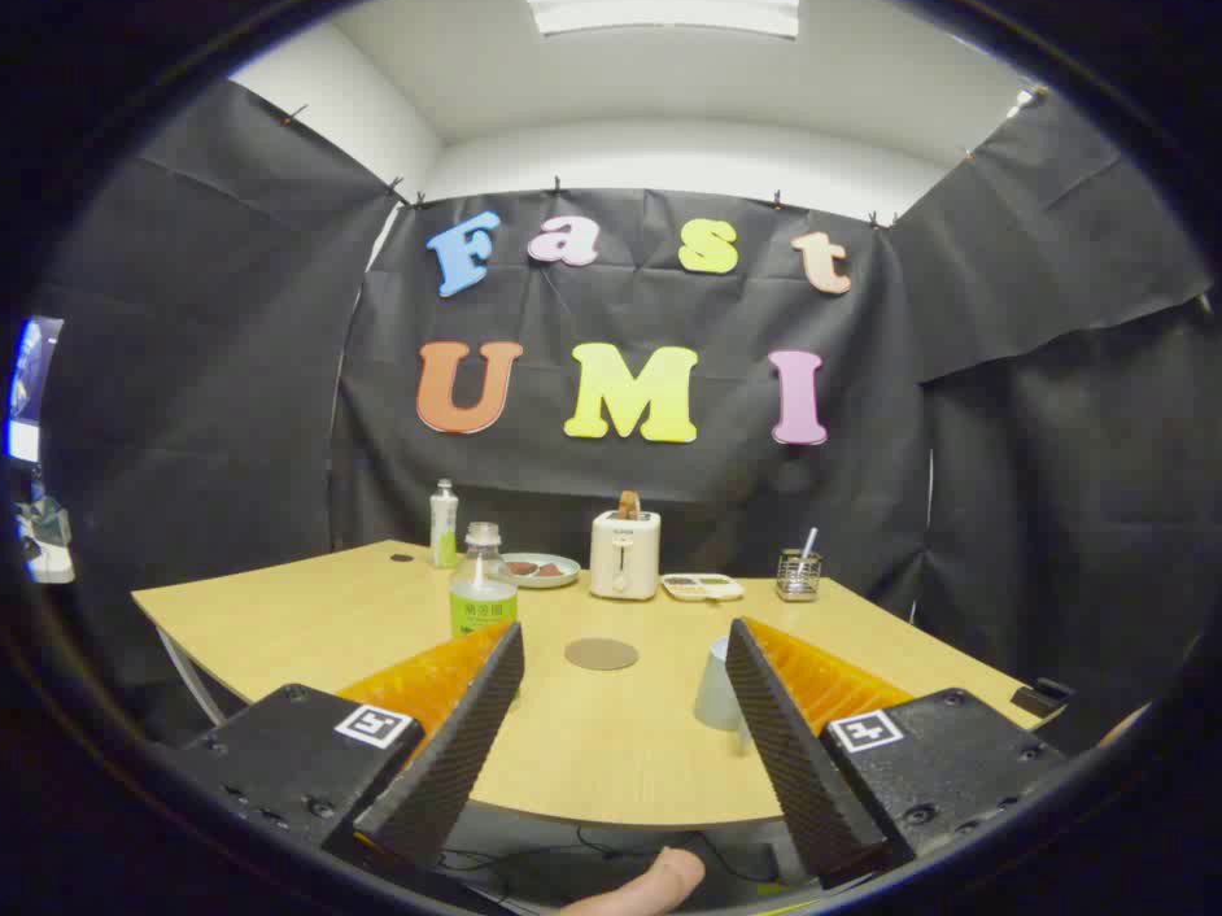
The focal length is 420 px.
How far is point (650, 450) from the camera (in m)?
1.108
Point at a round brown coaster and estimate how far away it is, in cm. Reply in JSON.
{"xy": [597, 651], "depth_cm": 51.5}
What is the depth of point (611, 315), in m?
1.160
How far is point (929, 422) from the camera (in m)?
1.031
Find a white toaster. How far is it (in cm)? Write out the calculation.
Pixel: (625, 537)
Edge pixels: (591, 552), (658, 556)
Apparent size = √((658 − 591)² + (556 − 552)²) = 67 px
Physical size ≈ 12.7 cm
Depth = focal length × physical size / apparent size = 420 × 12.7 / 67 = 79.6 cm
